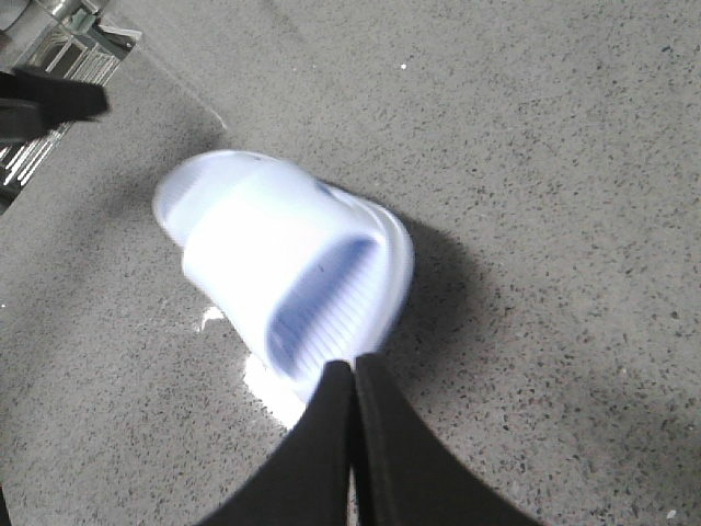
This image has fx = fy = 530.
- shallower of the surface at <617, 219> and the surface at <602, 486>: The surface at <602, 486>
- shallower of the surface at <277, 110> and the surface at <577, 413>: The surface at <577, 413>
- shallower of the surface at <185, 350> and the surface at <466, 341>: The surface at <466, 341>
